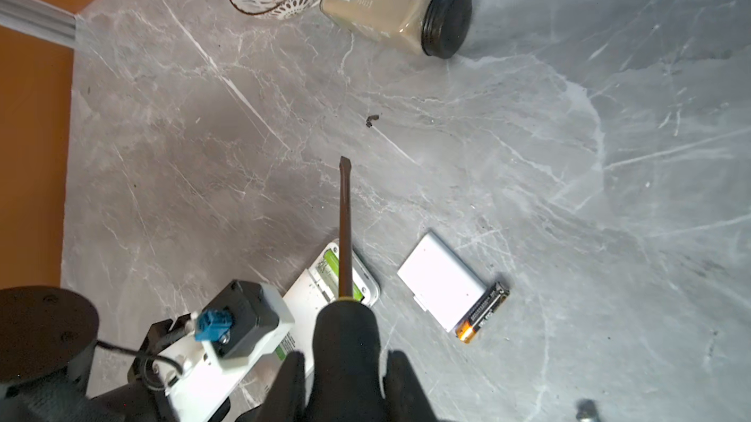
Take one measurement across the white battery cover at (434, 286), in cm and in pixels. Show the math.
True span ≈ 4.3 cm
Opposite edges: (418, 304), (460, 260)
Span in the image = √((460 - 418)² + (304 - 260)²) = 61 px
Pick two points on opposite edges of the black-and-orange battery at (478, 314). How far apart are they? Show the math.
True span ≈ 4.3 cm
Opposite edges: (458, 338), (503, 285)
Span in the image = √((503 - 458)² + (338 - 285)²) = 70 px
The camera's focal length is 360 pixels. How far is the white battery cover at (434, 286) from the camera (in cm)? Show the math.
Distance = focal length × true span / span in the image = 360 × 4.3 / 61 = 25.4 cm
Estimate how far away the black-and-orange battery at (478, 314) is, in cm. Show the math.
Distance = focal length × true span / span in the image = 360 × 4.3 / 70 = 22.1 cm
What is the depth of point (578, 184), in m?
0.211
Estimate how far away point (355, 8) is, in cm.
25.9
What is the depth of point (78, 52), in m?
0.628
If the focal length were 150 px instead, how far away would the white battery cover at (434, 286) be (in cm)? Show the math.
Distance = focal length × true span / span in the image = 150 × 4.3 / 61 = 10.6 cm
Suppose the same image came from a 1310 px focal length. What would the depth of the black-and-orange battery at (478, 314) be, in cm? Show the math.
Distance = focal length × true span / span in the image = 1310 × 4.3 / 70 = 80.5 cm
